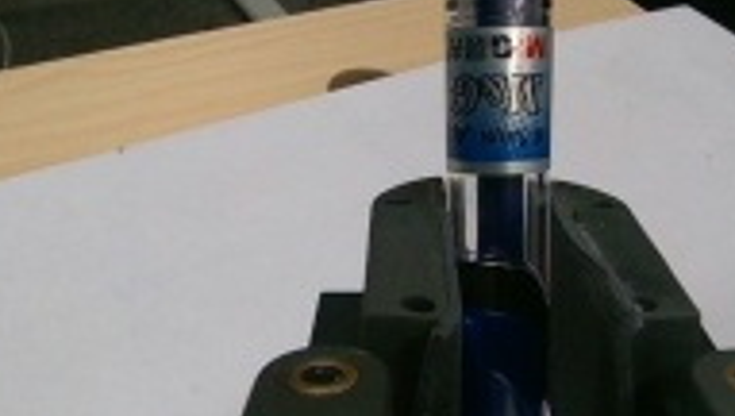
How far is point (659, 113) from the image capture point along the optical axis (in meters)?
0.444

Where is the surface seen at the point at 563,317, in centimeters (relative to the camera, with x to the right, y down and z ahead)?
(2.4, 1.3, 9.8)

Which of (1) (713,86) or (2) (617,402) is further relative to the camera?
(1) (713,86)

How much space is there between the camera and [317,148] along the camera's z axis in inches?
14.83

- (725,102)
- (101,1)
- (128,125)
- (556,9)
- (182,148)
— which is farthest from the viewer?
(101,1)

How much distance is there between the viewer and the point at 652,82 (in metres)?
0.467

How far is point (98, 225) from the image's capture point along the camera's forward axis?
0.325 meters

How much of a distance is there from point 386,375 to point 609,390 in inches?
0.97

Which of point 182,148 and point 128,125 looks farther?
point 128,125

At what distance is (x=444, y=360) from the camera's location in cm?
8.1

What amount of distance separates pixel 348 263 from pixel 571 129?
0.157 metres

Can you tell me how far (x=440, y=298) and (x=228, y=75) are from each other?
14.63 inches

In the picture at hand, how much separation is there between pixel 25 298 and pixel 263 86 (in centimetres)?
18.3

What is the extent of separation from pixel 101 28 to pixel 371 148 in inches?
49.36

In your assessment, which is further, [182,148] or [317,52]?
[317,52]

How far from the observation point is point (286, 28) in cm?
48.2

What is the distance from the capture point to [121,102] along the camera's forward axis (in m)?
0.411

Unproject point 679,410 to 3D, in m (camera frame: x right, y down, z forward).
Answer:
(0.029, 0.019, 0.075)

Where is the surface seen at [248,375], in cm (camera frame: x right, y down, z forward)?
(-4.0, 5.7, 28.5)

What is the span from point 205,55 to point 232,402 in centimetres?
23.0

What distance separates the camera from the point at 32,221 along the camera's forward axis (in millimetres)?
321

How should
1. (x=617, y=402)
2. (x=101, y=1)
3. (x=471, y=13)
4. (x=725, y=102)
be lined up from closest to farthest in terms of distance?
(x=617, y=402) < (x=471, y=13) < (x=725, y=102) < (x=101, y=1)

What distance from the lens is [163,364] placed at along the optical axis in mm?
283
